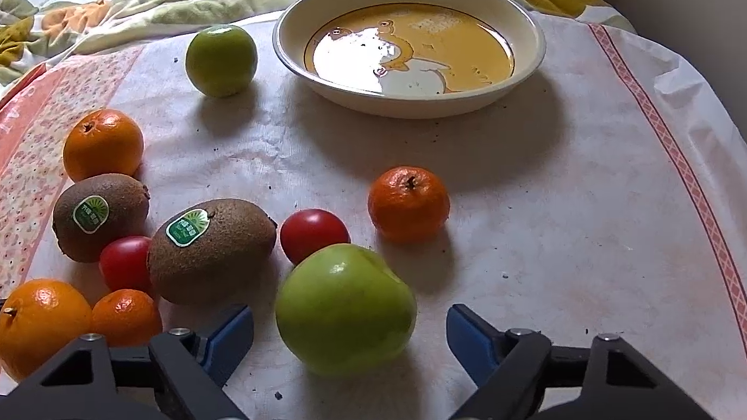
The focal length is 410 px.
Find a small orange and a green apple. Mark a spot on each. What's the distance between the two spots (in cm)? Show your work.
Small orange: pixel (409, 201), depth ≈ 18.6 cm
Green apple: pixel (345, 313), depth ≈ 14.0 cm
Offset across the image ≈ 5.0 cm
Depth offset = 18.6 - 14.0 = 4.6 cm
Straight-line distance = √(offset across the image² + depth offset²) = √(5.0² + 4.6²) = 6.8 cm
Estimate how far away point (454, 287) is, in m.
0.189
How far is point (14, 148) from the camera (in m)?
0.303
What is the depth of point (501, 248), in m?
0.198
